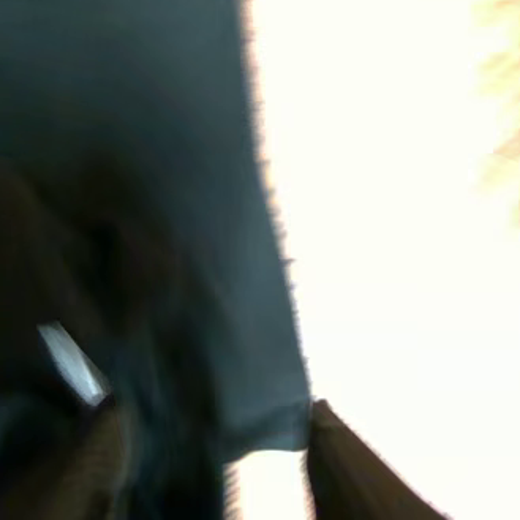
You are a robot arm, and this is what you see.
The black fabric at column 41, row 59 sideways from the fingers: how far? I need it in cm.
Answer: left: 4.9
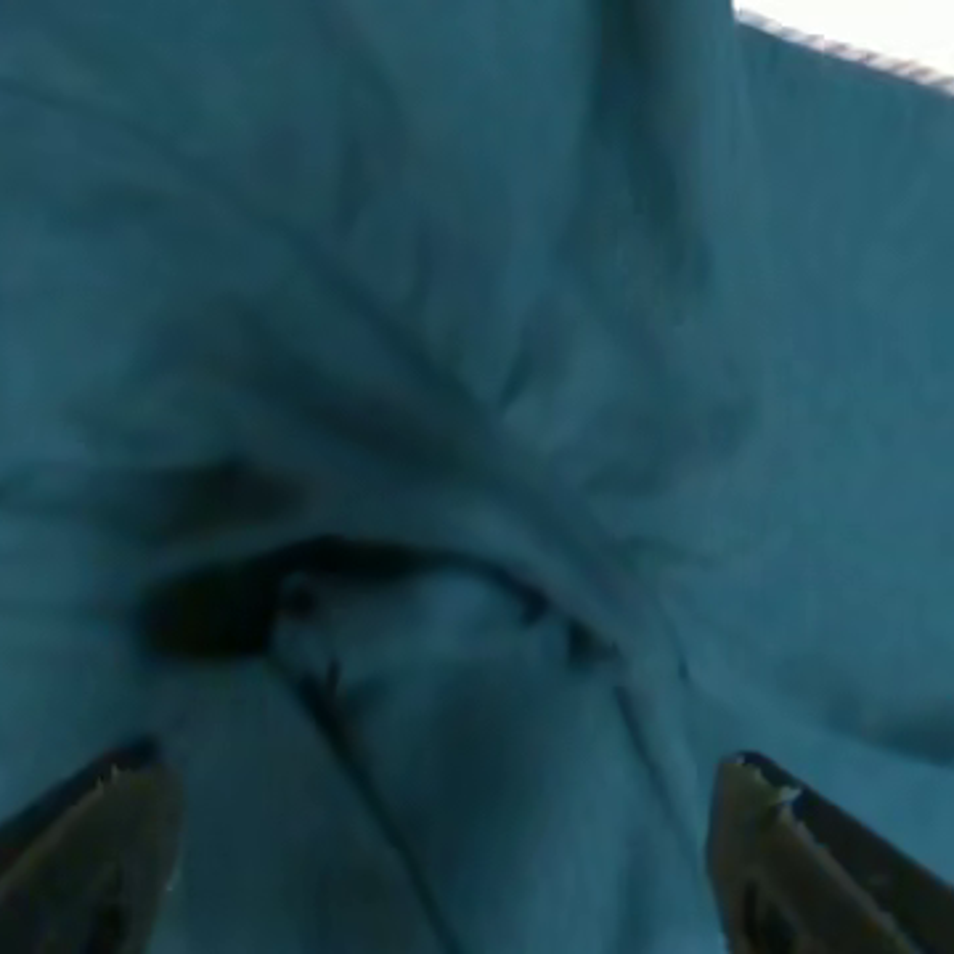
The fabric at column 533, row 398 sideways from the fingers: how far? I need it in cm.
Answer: right: 2.2
